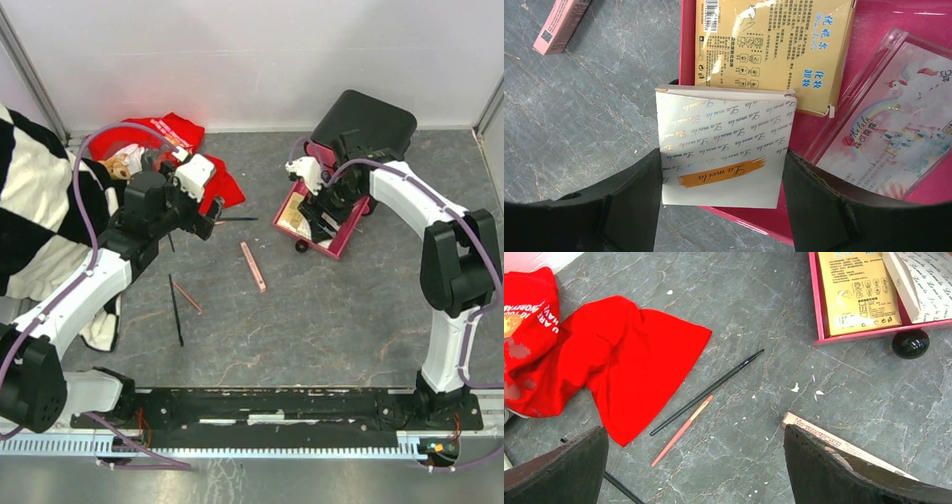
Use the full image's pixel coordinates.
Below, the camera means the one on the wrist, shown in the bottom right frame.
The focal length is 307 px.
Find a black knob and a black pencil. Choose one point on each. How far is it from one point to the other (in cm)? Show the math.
Black knob: pixel (910, 343), depth ≈ 28.0 cm
Black pencil: pixel (706, 395), depth ≈ 35.1 cm
Difference in the image plane ≈ 19.3 cm
Depth difference = 35.1 − 28.0 = 7.1 cm
Total distance = √(difference in the image plane² + depth difference²) = √(19.3² + 7.1²) = 20.6 cm
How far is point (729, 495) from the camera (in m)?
0.316
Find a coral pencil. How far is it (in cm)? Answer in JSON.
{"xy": [681, 431], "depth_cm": 34.2}
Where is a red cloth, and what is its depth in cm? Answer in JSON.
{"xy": [629, 359], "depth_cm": 37.8}
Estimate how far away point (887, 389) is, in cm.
31.6
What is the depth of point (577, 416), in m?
0.375
